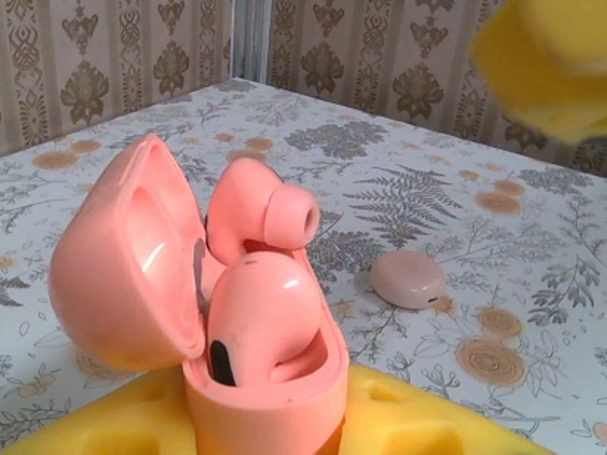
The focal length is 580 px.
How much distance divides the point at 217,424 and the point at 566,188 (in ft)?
1.904

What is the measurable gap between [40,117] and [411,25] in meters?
0.452

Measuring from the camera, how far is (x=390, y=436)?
0.072 metres

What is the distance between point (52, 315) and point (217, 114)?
14.81 inches

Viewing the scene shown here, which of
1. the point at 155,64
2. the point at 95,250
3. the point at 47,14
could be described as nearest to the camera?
the point at 95,250

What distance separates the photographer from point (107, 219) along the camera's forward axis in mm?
62

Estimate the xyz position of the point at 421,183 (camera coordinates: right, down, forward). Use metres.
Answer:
(0.111, -0.042, 0.555)

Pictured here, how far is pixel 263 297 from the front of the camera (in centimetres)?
7.2

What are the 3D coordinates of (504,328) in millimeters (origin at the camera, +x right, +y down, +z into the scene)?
(127, 64, 384)

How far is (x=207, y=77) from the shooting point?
0.798 meters

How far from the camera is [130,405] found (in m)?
0.075

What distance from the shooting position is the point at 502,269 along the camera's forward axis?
1.451 feet

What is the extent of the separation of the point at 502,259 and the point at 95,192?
424 millimetres

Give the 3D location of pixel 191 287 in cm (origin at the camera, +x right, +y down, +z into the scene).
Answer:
(-1.5, 0.8, 7.5)

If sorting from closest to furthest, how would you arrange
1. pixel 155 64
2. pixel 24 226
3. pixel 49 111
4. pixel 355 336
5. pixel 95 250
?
pixel 95 250 < pixel 355 336 < pixel 24 226 < pixel 49 111 < pixel 155 64

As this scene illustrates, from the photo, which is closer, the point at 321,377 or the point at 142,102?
the point at 321,377

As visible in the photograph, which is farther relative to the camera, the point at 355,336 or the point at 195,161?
the point at 195,161

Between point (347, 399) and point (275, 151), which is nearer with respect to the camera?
point (347, 399)

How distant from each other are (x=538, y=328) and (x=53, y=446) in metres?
0.370

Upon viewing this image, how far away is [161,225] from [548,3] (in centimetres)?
6.1

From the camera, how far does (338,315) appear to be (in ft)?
1.235

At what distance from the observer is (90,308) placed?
0.063m

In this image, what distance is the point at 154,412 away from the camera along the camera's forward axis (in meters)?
0.073
